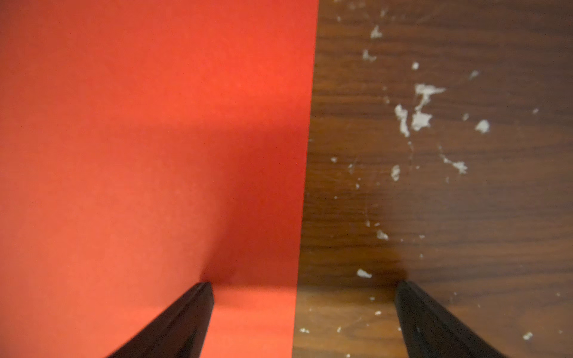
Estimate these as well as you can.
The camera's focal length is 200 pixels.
For the tool tip to get to the paper at x=155, y=155, move it fifty-five millimetres left, sixty-one millimetres up and ten millimetres forward.
